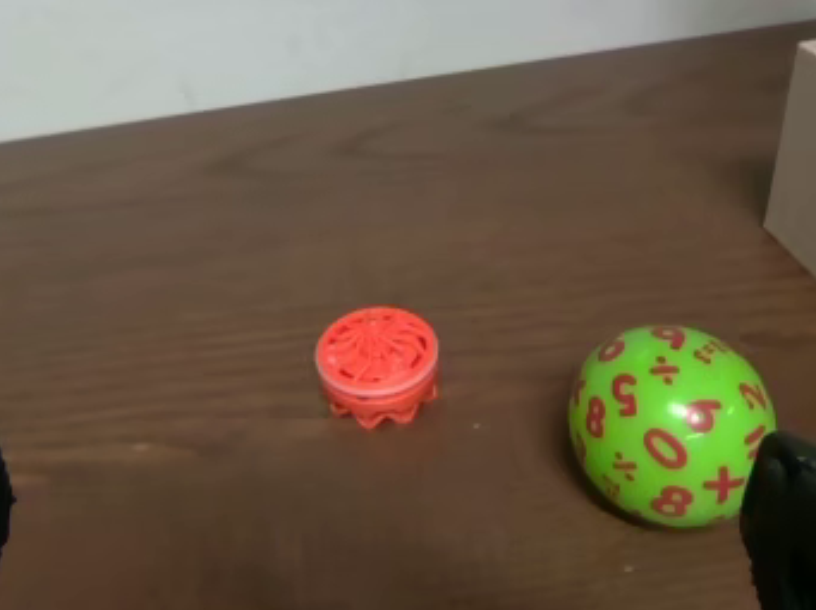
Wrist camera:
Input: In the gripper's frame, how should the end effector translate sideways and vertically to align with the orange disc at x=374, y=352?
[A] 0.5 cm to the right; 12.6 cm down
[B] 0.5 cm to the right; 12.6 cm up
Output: [A]
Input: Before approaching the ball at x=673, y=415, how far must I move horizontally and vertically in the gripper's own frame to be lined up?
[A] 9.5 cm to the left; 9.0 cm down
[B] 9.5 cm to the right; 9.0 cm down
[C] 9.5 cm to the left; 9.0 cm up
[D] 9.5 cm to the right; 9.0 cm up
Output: [B]
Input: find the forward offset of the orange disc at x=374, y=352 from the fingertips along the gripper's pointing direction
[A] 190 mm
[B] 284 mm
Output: [A]
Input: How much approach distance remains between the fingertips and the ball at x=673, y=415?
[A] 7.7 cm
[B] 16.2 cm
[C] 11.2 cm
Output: [C]
